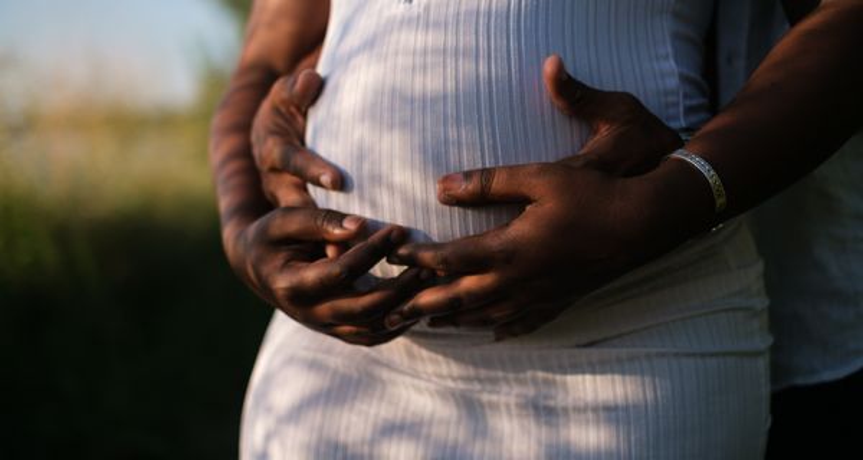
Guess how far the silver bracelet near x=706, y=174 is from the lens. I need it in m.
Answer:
0.980 m
